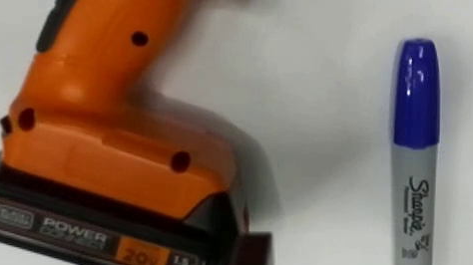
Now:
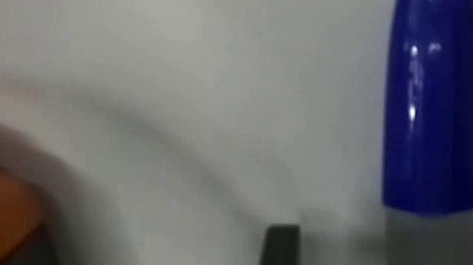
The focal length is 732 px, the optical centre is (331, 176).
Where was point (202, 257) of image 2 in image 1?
[304, 171]
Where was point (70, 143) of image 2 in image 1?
[242, 118]
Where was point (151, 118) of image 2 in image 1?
[282, 105]
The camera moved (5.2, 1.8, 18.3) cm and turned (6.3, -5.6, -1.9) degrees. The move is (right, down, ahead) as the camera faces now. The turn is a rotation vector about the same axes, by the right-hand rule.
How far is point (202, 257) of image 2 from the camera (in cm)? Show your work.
Match in image 1: (304, 171)
Lens distortion: small
Without the rotation = (304, 171) rotated by (-6.3, 5.6, 1.9) degrees = (375, 252)
Parallax in x = 375 - 202 = 173 px
Pixels from centre = 375 - 331 = 44 px
Depth = (focal length * move right - pixels from centre * move ahead) / parallax = (732 * 5.2 - 44 * 18.3) / 173 = (3806.4 - 805.2) / 173 = 3001.2 / 173 = 17.3 cm
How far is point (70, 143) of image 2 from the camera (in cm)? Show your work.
Match in image 1: (242, 118)
Lens distortion: small
Without the rotation = (242, 118) rotated by (-6.3, 5.6, 1.9) degrees = (315, 197)
Parallax in x = 315 - 70 = 245 px
Pixels from centre = 315 - 331 = -16 px
Depth = (focal length * move right - pixels from centre * move ahead) / parallax = (732 * 5.2 - (-16) * 18.3) / 245 = (3806.4 - (-292.8)) / 245 = 4099.2 / 245 = 16.7 cm
